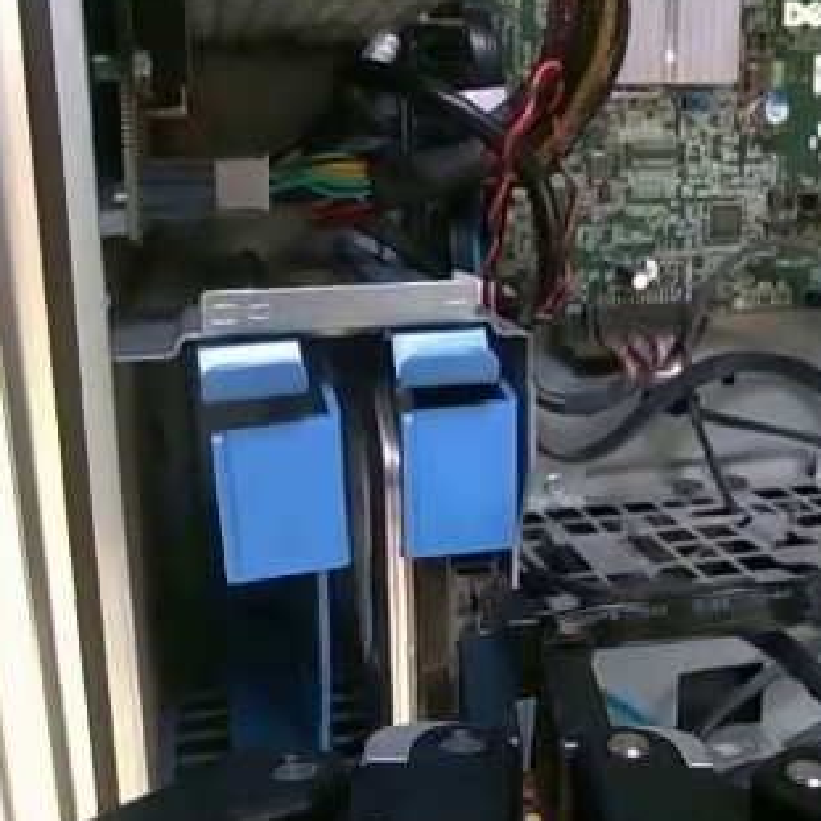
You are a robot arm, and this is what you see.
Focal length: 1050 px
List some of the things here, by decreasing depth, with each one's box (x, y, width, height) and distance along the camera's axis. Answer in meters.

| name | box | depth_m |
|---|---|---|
| black cable | [533, 375, 106, 42] | 0.321 |
| black cable | [351, 214, 100, 66] | 0.260 |
| multicolored wire bundle | [272, 153, 100, 53] | 0.227 |
| black cable | [343, 58, 219, 261] | 0.227 |

